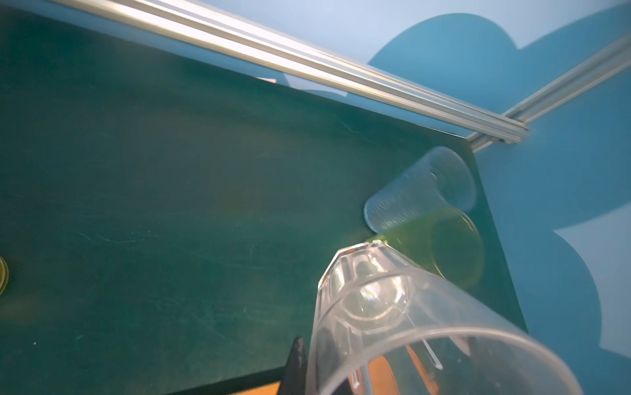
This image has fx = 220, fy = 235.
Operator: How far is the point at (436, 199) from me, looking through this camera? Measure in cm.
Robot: 26.1 centimeters from the camera.
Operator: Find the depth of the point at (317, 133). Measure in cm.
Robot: Around 38.2 centimeters.
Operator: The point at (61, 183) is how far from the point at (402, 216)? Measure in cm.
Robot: It comes to 39.6 centimeters.
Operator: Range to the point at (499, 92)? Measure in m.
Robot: Somewhere near 0.457 meters.
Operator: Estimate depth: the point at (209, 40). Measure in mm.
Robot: Depth: 259 millimeters.
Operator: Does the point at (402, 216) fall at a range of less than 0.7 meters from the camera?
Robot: yes
